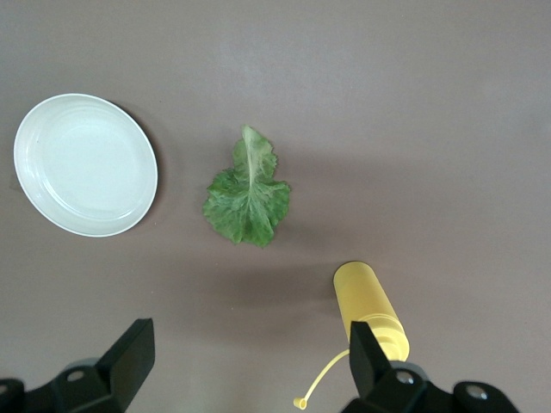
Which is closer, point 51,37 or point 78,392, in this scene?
point 78,392

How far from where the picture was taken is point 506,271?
50.7cm

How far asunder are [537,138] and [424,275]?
0.805ft

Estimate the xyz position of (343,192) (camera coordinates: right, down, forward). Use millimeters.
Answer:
(95, -22, 479)

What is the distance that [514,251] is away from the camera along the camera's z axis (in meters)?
0.50

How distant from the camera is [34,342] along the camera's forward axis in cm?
56.6

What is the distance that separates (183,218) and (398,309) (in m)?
0.36

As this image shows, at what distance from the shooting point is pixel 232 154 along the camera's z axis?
1.540ft

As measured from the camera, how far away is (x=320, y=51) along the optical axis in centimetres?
42.7

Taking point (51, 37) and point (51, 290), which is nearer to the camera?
point (51, 37)

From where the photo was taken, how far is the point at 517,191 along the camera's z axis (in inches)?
18.57

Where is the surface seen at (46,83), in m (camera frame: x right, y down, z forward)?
(-0.313, -0.169, 0.448)

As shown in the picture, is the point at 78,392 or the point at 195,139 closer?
the point at 78,392

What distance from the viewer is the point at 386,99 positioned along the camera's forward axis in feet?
1.45

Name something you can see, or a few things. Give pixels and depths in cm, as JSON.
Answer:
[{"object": "yellow bottle", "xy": [370, 311], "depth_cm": 37.4}, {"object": "cream-white plate", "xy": [84, 164], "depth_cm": 47.2}, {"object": "green lettuce leaf", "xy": [248, 194], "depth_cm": 46.7}]

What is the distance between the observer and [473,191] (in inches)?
18.63

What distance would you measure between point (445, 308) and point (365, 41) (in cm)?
41.7

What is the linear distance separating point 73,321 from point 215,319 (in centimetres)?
24.0
